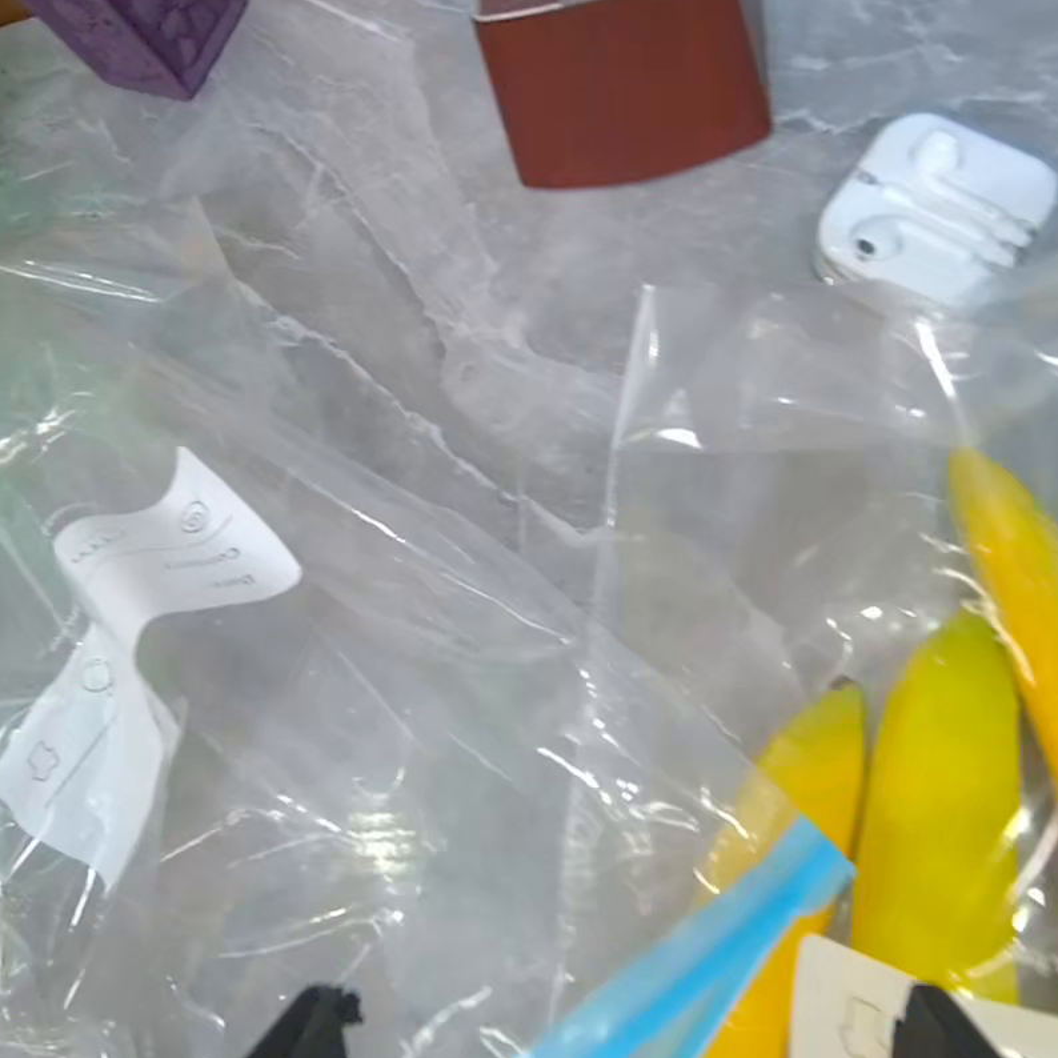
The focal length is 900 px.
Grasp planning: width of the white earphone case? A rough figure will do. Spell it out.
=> two inches
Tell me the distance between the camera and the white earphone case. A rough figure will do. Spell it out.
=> eleven inches
